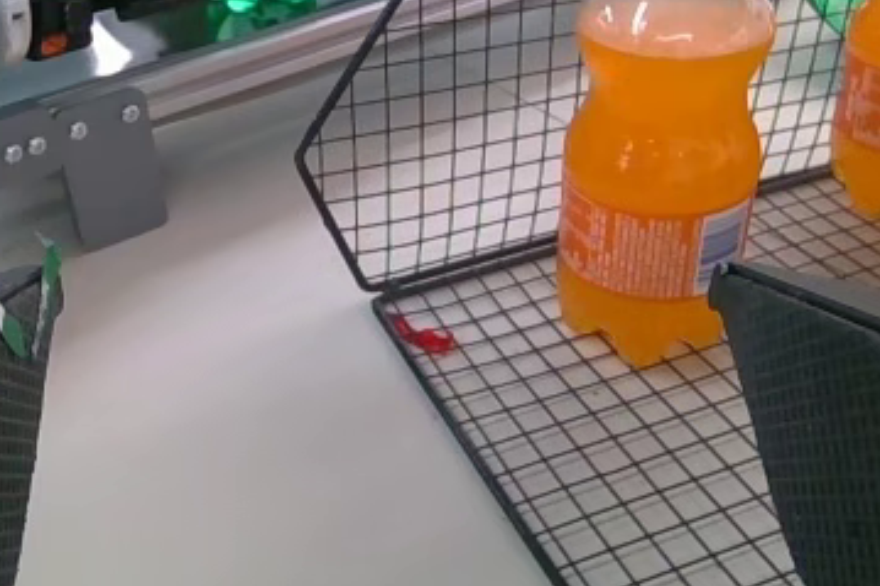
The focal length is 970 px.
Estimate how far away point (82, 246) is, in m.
0.435
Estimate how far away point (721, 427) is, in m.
0.308
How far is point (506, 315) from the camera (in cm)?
36.5
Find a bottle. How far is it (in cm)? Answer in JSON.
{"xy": [677, 23], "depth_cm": 27.8}
